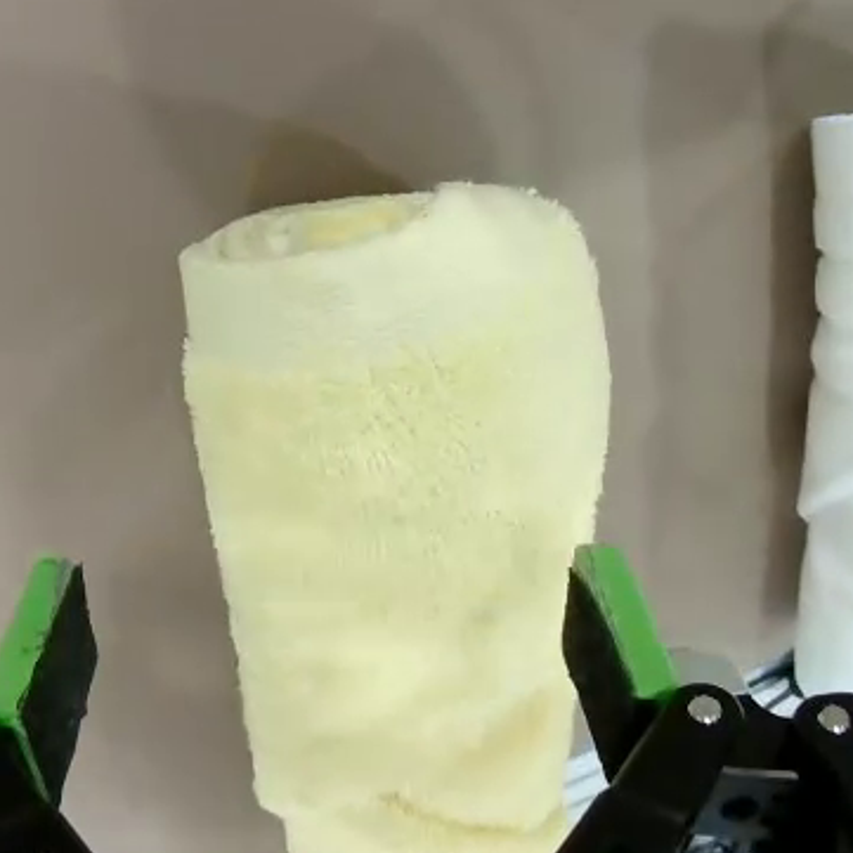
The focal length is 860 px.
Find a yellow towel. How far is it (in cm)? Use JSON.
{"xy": [398, 369], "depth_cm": 14.4}
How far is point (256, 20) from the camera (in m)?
0.17
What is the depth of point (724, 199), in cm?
21.7
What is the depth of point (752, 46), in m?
0.20
